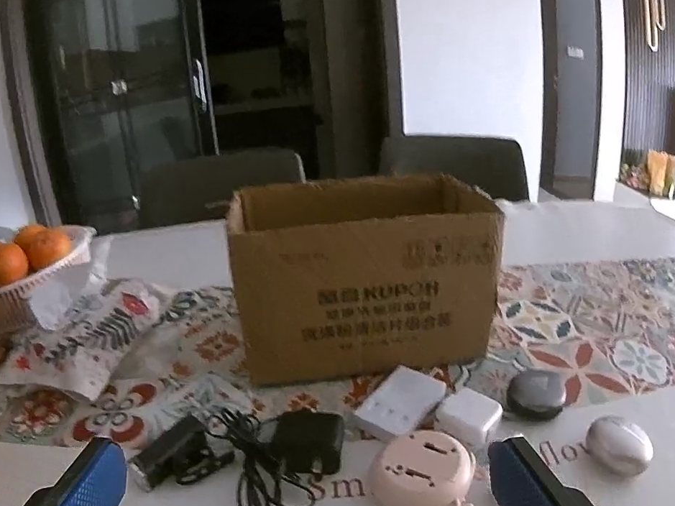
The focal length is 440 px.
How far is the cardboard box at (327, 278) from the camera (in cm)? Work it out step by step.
True span ≈ 22.6 cm
Endpoints: (234, 288), (500, 261)
Span in the image = √((500 - 234)² + (288 - 261)²) = 267 px
Depth = focal length × true span / span in the image = 440 × 22.6 / 267 = 37.2 cm
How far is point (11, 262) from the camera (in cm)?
50.4
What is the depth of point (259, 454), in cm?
31.4
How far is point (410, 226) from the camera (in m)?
0.336
